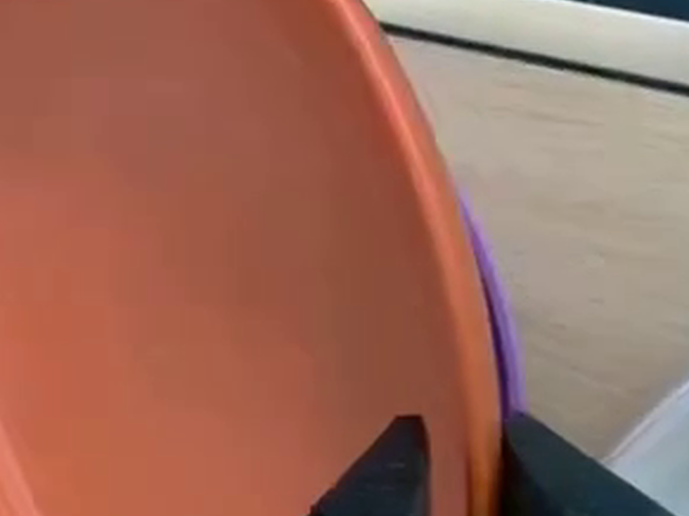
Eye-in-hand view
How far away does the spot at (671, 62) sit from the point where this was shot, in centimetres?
28.1 centimetres.
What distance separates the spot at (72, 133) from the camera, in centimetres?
15.9 centimetres.
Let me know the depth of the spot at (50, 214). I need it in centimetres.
16.7 centimetres.
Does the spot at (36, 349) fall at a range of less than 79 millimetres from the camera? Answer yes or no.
No.
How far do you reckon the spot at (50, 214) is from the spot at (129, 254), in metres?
0.024 metres.
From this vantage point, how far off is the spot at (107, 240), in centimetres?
15.9 centimetres.
